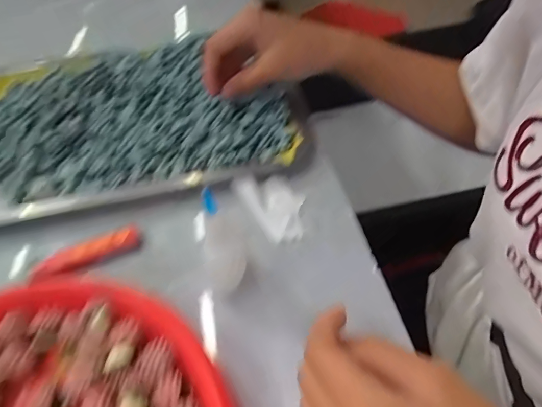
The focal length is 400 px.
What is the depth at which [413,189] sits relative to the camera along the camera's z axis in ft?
2.237

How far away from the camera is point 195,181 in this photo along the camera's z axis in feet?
1.077

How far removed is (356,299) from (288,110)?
7.54 inches

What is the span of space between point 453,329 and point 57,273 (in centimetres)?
33.4

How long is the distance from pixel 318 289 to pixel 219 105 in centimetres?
21.7

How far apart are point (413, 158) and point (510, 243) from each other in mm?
491

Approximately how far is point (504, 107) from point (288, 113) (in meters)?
0.179

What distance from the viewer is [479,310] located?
0.367m

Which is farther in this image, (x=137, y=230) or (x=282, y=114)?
(x=282, y=114)

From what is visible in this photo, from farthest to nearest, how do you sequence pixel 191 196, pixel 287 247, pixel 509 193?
pixel 191 196
pixel 287 247
pixel 509 193

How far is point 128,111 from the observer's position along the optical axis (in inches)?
16.05

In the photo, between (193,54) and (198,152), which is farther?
(193,54)

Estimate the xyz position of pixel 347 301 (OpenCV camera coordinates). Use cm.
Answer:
(5.0, 6.4, 26.6)

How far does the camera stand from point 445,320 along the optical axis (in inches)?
14.80

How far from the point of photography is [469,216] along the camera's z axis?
0.499 metres

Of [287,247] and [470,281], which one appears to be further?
[470,281]

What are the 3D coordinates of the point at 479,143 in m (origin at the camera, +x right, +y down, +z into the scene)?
(0.184, -0.052, 0.356)

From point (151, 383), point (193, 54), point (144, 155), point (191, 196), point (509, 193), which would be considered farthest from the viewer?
point (193, 54)

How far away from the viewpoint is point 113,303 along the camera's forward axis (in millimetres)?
253

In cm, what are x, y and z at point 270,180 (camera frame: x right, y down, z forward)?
(0.0, -1.9, 33.9)

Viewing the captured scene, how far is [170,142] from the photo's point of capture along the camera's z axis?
372 mm

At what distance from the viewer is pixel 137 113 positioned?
0.408 m

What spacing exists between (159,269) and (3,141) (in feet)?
0.714
